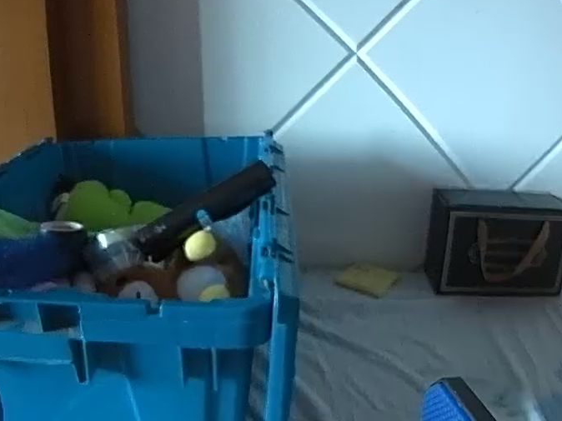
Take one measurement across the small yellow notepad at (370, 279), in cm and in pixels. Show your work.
Real span ≈ 10.5 cm
Endpoints: (342, 270), (392, 286)
Span in the image = √((392 − 342)² + (286 − 270)²) = 52 px
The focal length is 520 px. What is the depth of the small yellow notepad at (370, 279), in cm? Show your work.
Depth = focal length × real span ÷ span in the image = 520 × 10.5 ÷ 52 = 105.0 cm
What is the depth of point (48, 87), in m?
0.868
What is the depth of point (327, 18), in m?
0.892
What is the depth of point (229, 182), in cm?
51.6
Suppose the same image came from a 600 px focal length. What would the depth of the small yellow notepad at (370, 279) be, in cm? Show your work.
Depth = focal length × real span ÷ span in the image = 600 × 10.5 ÷ 52 = 121.2 cm
